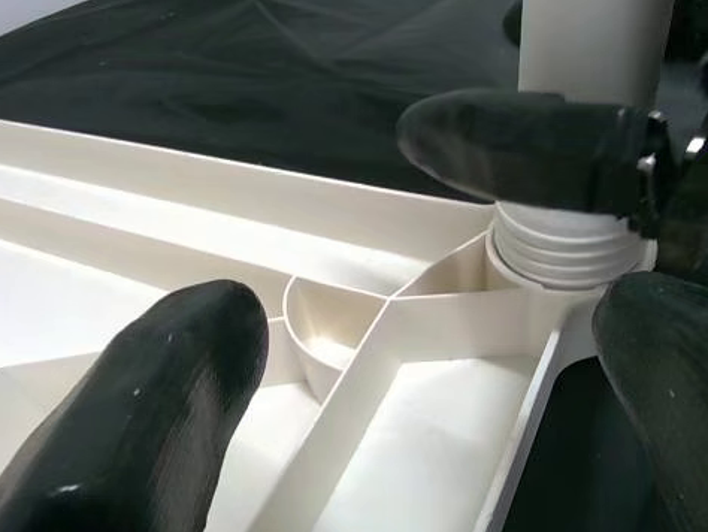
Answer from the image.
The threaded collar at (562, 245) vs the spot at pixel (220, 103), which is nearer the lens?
The threaded collar at (562, 245).

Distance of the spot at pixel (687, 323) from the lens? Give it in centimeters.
7.2cm.

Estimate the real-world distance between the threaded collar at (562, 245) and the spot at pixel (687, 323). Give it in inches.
3.6in.

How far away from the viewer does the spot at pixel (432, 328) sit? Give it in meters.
0.191m.

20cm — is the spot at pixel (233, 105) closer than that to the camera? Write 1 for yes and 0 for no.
0

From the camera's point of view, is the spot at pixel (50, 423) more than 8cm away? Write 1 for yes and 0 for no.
0

